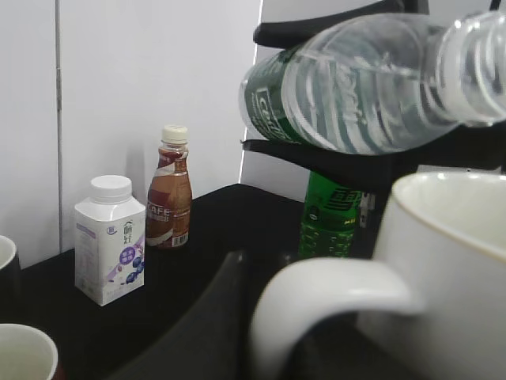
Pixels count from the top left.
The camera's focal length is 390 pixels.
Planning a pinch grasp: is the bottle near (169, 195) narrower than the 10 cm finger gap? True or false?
True.

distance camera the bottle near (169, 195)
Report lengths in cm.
50.6

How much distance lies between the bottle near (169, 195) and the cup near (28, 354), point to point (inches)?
10.8

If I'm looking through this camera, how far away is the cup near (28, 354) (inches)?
9.8

